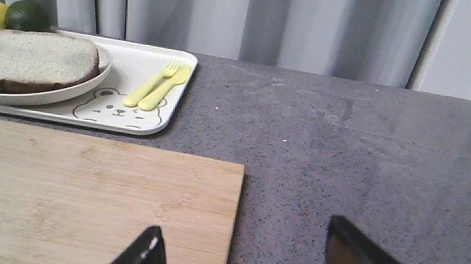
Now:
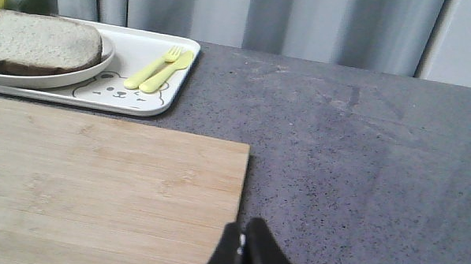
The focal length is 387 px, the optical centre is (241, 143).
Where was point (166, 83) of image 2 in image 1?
[164, 99]
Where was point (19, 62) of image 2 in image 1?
[18, 80]
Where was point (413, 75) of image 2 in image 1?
[406, 86]
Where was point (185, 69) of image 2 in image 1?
[182, 84]
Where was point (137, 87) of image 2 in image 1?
[136, 105]
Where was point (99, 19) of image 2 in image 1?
[97, 31]
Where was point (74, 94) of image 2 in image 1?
[74, 114]
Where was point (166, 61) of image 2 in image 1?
[164, 76]
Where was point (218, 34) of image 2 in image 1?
[215, 45]
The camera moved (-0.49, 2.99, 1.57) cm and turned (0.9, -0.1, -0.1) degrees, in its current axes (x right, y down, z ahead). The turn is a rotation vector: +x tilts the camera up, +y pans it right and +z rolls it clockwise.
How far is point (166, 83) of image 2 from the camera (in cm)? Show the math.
Same point in image 1: (164, 99)
Lens distortion: small
Corrected for the turn = (164, 99) rotated by (-0.9, 0.1, 0.1) degrees = (165, 105)
Parallax in y = 105 - 83 = 22 px
Pixels from centre = 105 - 143 = -38 px
Depth = (focal length × move down - pixels from centre × move ahead) / parallax = (387 × 2.99 - (-38) × 1.57) / 22 = (1157.13 - (-59.66)) / 22 = 1216.79 / 22 = 55.3 cm
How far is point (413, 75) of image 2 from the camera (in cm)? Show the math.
Same point in image 1: (406, 86)
Lens distortion: small
Corrected for the turn = (406, 86) rotated by (-0.9, 0.1, 0.1) degrees = (407, 92)
Parallax in y = 92 - 75 = 17 px
Pixels from centre = 92 - 143 = -51 px
Depth = (focal length × move down - pixels from centre × move ahead) / parallax = (387 × 2.99 - (-51) × 1.57) / 17 = (1157.13 - (-80.07)) / 17 = 1237.2 / 17 = 72.8 cm
